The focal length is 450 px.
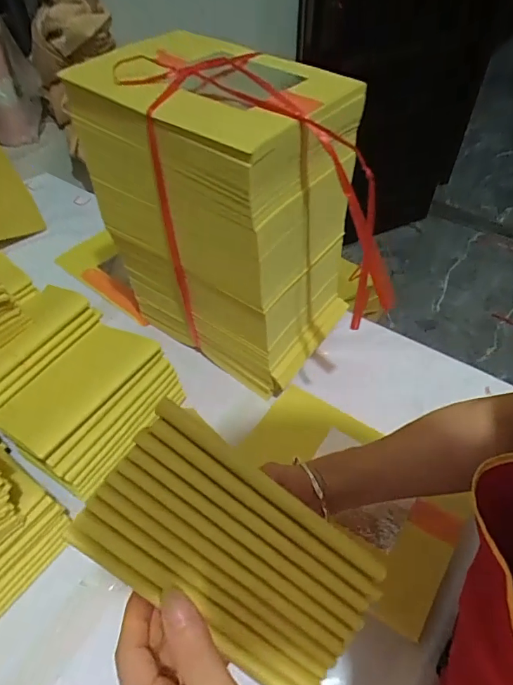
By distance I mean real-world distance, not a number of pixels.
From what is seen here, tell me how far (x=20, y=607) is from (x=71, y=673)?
7.6 cm

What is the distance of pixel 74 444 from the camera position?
17.37 inches

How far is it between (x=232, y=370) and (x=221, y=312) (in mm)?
110

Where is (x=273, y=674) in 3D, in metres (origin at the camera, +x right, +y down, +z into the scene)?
(0.009, 0.178, 0.241)

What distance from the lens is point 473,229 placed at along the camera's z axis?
2.349 meters

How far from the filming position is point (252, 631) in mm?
246

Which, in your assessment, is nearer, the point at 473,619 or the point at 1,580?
the point at 473,619

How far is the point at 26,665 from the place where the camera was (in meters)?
0.394

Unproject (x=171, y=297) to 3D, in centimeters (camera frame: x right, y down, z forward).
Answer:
(-10.5, -5.5, 55.9)

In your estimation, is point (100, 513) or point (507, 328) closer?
point (100, 513)

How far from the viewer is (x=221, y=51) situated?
1.457 ft

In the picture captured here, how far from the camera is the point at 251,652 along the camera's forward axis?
0.243m

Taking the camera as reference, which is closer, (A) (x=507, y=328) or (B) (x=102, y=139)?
(B) (x=102, y=139)

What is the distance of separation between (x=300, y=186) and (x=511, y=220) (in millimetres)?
2442

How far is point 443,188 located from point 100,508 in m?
2.690

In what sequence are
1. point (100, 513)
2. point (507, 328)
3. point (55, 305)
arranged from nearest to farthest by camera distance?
1. point (100, 513)
2. point (55, 305)
3. point (507, 328)

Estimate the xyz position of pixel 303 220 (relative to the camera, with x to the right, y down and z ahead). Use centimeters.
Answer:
(4.5, -11.6, 42.6)

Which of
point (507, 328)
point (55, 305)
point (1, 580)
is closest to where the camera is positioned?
point (1, 580)

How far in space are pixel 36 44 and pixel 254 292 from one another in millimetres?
768

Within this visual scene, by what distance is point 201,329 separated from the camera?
0.561m

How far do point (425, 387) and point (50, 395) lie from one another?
1.502 feet

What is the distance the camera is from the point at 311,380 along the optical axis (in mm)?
590

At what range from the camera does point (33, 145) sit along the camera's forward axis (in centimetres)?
90.8
